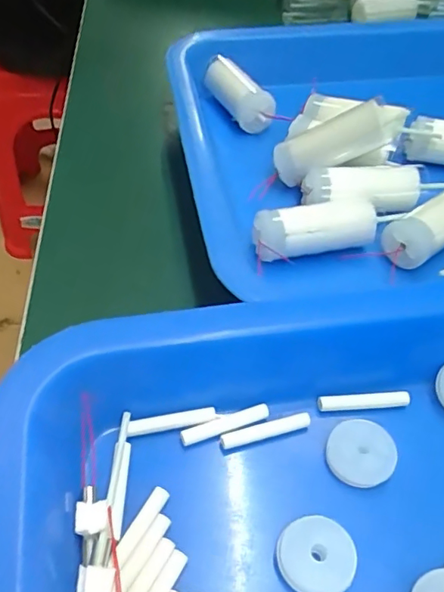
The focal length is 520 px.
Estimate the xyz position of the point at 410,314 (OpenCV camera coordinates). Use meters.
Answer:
(0.061, 0.007, 0.175)

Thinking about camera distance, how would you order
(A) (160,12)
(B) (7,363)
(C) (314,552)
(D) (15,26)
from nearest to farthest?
1. (C) (314,552)
2. (A) (160,12)
3. (D) (15,26)
4. (B) (7,363)

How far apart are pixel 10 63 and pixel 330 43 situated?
2.786 ft

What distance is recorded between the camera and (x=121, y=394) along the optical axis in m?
0.164

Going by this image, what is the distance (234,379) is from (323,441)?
0.035 m

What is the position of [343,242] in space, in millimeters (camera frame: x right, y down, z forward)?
(51, -22, 227)

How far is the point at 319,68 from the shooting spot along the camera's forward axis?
364 millimetres

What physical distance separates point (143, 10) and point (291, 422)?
39.1 cm

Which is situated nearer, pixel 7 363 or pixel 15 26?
pixel 15 26

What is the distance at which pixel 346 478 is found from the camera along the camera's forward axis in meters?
0.163

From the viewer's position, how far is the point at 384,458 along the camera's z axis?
0.532ft

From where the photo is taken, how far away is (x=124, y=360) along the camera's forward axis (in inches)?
6.30

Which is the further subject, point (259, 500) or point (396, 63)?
point (396, 63)

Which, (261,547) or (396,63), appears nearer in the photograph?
(261,547)

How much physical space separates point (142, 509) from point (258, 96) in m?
0.223

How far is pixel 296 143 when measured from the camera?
25.4 cm

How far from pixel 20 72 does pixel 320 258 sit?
3.173ft

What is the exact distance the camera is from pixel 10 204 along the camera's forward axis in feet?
3.865

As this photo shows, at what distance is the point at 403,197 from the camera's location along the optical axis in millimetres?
243

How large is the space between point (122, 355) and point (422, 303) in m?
0.099

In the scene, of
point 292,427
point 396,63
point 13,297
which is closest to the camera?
point 292,427

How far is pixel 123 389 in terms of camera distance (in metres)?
0.164

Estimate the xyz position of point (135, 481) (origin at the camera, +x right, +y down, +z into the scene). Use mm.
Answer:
(-27, 58, 157)
